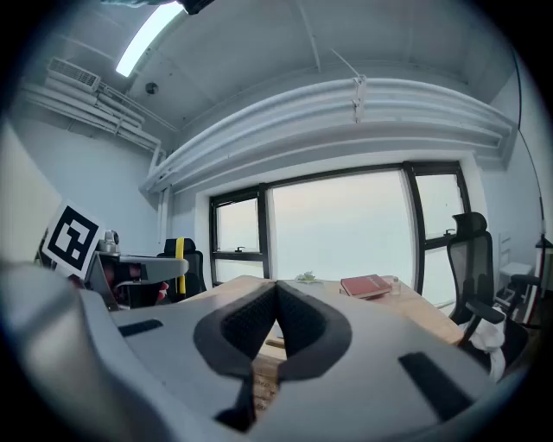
**How far does the surface at [208, 107] lie from the point of view of this shot? Tell me briefly.**
Roughly 1.28 meters from the viewpoint.

**Could you estimate how far the surface at [263, 224] is from the camera? Answer in a sentence.**
It's roughly 1.27 meters from the lens.

**In this picture, how far from the camera is the surface at [391, 181]? Tell me briefly.**
Approximately 0.95 meters.

**Report the point-to-point distance between the surface at [289, 256] and the surface at [391, 181]. Answer in a sentence.**
It's about 1.20 meters.

**Given 0.7 meters, is the surface at [271, 260] nearer the camera than that? (Y/N)**
N

